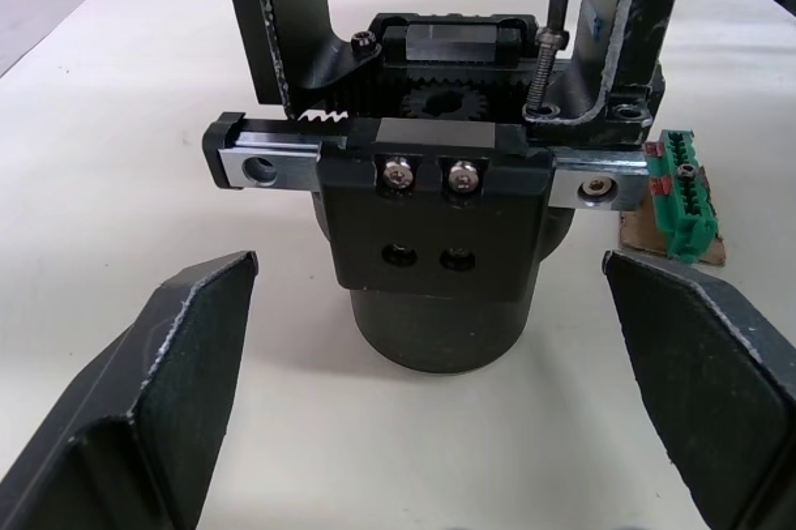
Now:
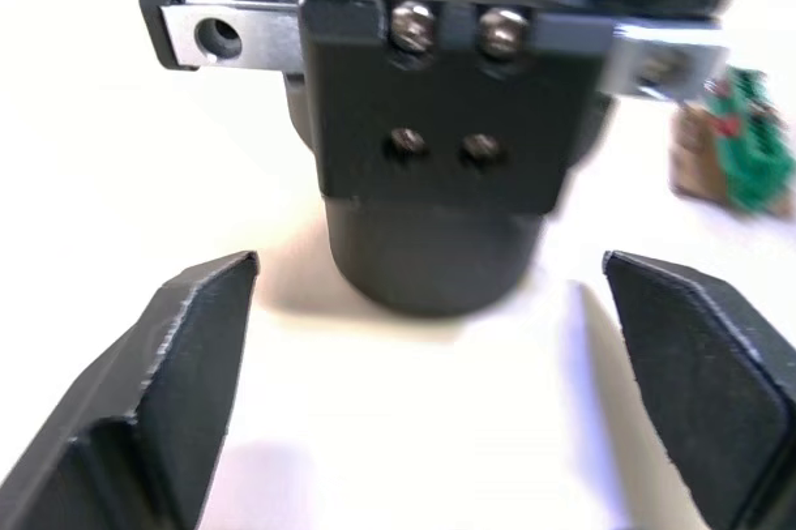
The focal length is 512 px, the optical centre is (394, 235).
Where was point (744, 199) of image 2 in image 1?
[679, 253]
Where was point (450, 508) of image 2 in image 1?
out of view
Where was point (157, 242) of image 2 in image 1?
hidden
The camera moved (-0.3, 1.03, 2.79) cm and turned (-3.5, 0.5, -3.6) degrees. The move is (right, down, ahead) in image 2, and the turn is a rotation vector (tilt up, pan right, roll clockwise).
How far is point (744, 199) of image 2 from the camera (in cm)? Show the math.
Same point in image 1: (679, 253)
Lens distortion: small
Without the rotation = (679, 253) rotated by (3.5, -0.5, 3.6) degrees = (672, 239)
Shift in x = 672 - 744 = -72 px
Pixels from centre = 672 - 394 = 278 px
Depth = (focal length · move right - pixels from centre · move ahead) / shift = (512 · (-0.3) - 278 · 2.79) / (-72) = (-153.6 - 775.62) / (-72) = -929.22 / (-72) = 12.9 cm
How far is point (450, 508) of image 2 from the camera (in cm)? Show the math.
Same point in image 1: out of view, so can't triangulate
Depth ≈ 8.4 cm
